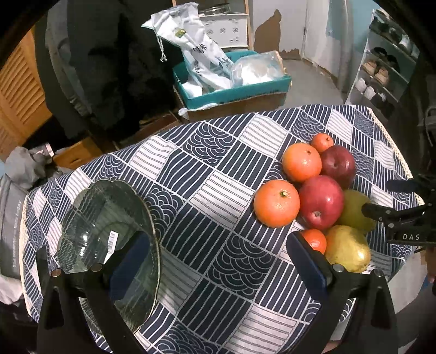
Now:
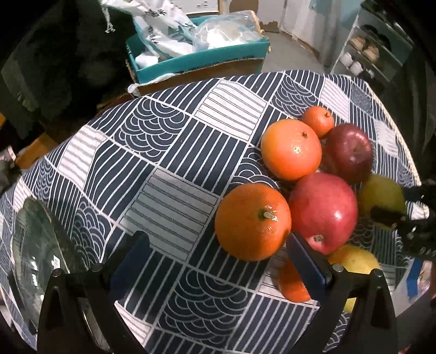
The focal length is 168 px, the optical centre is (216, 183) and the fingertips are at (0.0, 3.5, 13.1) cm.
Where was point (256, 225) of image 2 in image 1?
[279, 200]
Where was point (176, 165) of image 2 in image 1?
[228, 169]
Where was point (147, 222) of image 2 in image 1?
[208, 202]
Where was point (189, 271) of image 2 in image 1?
[234, 235]
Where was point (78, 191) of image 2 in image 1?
[150, 181]
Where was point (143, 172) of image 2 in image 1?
[205, 172]
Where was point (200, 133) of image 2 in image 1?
[242, 151]
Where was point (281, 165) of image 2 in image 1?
[295, 172]
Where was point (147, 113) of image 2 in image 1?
[206, 133]
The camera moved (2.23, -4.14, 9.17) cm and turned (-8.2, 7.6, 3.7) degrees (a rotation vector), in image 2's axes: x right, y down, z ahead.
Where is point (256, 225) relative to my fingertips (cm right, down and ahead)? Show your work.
In image 1: (279, 200)
Lens distortion: small
Without the rotation = (279, 200) rotated by (8.2, -7.6, -3.7) degrees = (255, 172)
Parallax in y = 172 - 225 = -53 px
Pixels from centre = 172 - 183 = -11 px
Depth = (focal length * move down - pixels from centre * move ahead) / parallax = (168 * (-4.14) - (-11) * 9.17) / (-53) = (-695.52 - (-100.87)) / (-53) = -594.65 / (-53) = 11.2 cm
Right of the camera: about 2.8 cm
Down from the camera: about 2.9 cm
Offset = (right, down, depth) - fingertips = (2.8, 2.9, 11.2) - (0.0, 3.5, 13.1) = (2.8, -0.6, -1.9) cm
If I closed now, would that point be between the fingertips? maybe
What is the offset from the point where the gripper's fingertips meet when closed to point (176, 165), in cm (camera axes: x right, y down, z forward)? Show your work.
In image 1: (228, 169)
Lens distortion: small
Without the rotation = (228, 169) rotated by (8.2, -7.6, -3.7) degrees = (204, 144)
Parallax in x = 204 - 176 = 28 px
Pixels from centre = 204 - 216 = -12 px
Depth = (focal length * move right - pixels from centre * move ahead) / parallax = (168 * 2.23 - (-12) * 9.17) / 28 = (374.64 - (-110.04)) / 28 = 484.68 / 28 = 17.3 cm
Right of the camera = (x - centre x) * depth / focal length = (176 - 216) * 17.3 / 168 = -4.1 cm
Down from the camera = (y - centre y) * depth / focal length = (165 - 183) * 17.3 / 168 = -1.9 cm
Offset = (right, down, depth) - fingertips = (-4.1, -1.9, 17.3) - (0.0, 3.5, 13.1) = (-4.1, -5.4, 4.2) cm
If I closed now, would that point be between the fingertips? no
